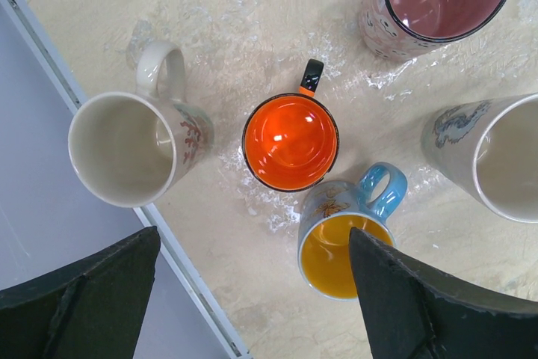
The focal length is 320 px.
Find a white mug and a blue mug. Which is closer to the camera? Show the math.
White mug: at (139, 134), depth ≈ 35.3 cm
Blue mug: at (341, 209), depth ≈ 27.7 cm
Comparison: 27.7 < 35.3
Answer: blue mug
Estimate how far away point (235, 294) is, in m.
0.43
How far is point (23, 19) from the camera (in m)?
0.39
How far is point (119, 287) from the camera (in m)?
0.11
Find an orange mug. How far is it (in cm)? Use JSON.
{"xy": [291, 132], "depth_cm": 36.4}
